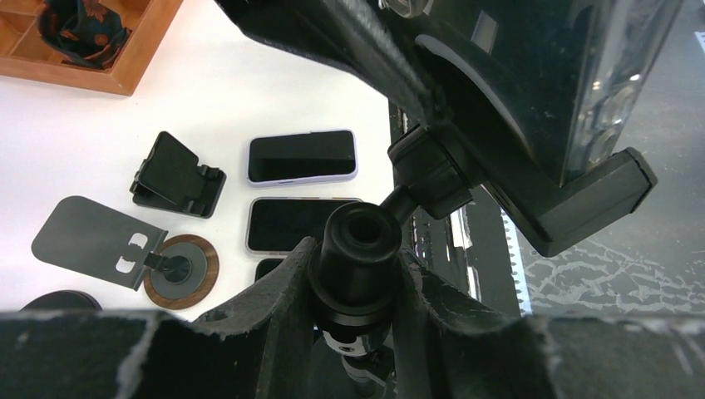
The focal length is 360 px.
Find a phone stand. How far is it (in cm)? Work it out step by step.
Pixel: (177, 186)
Opposite edges: (143, 163), (215, 205)
Apparent span = √((215 − 143)² + (205 − 163)²) = 83 px
Physical span ≈ 10.5 cm
Distance = focal length × physical span / apparent span = 360 × 10.5 / 83 = 45.5 cm
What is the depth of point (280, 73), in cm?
56.0
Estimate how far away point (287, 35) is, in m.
0.106
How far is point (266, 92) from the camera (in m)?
0.548
